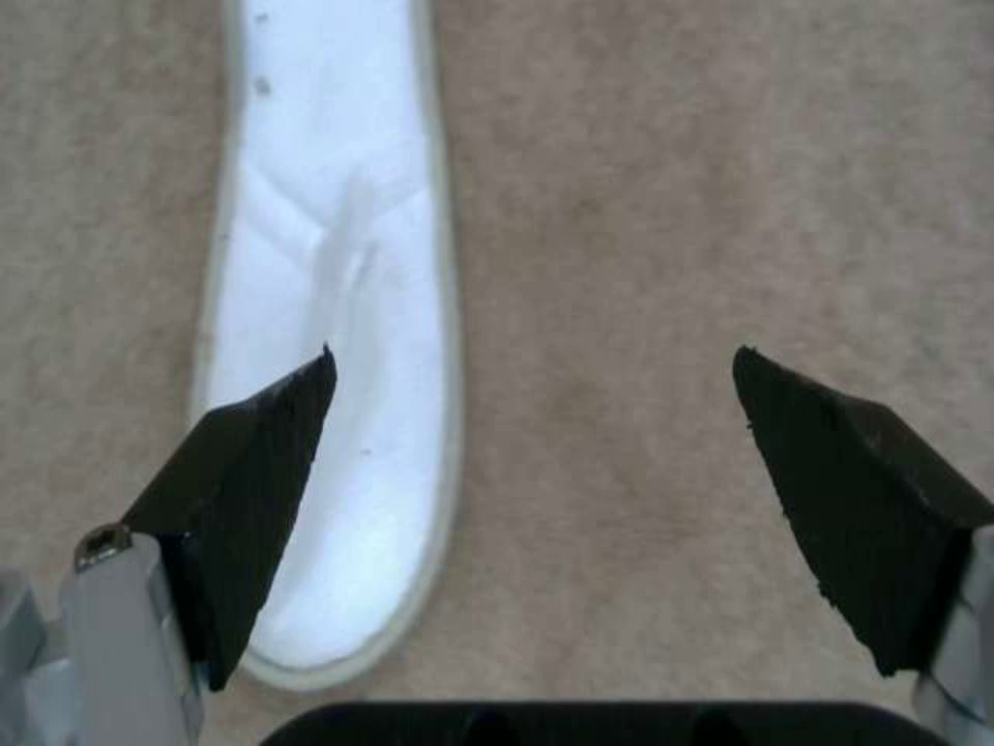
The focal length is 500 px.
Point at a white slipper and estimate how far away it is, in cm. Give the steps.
Pixel: (332, 247)
Opposite edges: (199, 345), (459, 345)
Size in pixels = 459 - 199 = 260 px
Physical size ~ 11.0 cm
Distance = focal length * physical size / size in pixels = 500 * 11.0 / 260 = 21.2 cm
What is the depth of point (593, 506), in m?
0.24
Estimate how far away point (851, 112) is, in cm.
26.7
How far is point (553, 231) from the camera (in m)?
0.24
